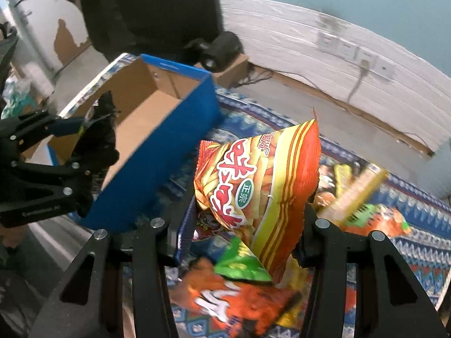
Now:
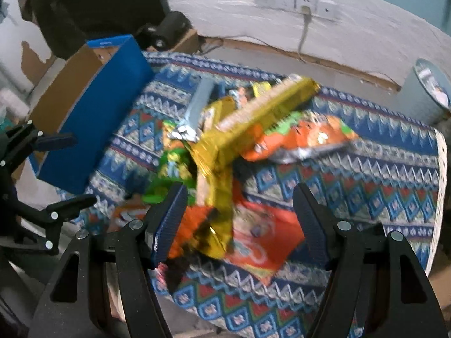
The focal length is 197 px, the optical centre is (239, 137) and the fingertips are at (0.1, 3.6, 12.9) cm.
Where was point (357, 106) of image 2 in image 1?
[411, 194]
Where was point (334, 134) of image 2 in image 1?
[395, 228]
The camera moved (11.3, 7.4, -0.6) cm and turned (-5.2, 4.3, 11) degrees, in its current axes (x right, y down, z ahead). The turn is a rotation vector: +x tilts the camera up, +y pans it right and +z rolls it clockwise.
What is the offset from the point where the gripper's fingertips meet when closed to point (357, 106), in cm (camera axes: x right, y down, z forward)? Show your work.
Match in image 1: (411, 194)
Lens distortion: too large to triangulate
Estimated depth ~ 28.4 cm
Right of the camera ~ 19.8 cm
Down from the camera ~ -5.2 cm
From the fingertips = (right, down, depth) - fingertips = (19.8, -5.2, 28.4) - (0.1, 3.6, 12.9) = (19.7, -8.8, 15.5) cm
Between the fingers? no
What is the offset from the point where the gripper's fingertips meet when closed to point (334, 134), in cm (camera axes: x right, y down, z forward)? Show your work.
Match in image 1: (395, 228)
Lens distortion: too large to triangulate
Estimated depth ~ 23.0 cm
Right of the camera ~ 12.1 cm
Down from the camera ~ -0.4 cm
From the fingertips = (right, down, depth) - fingertips = (12.1, -0.4, 23.0) - (0.1, 3.6, 12.9) = (12.0, -4.0, 10.1) cm
Between the fingers? no
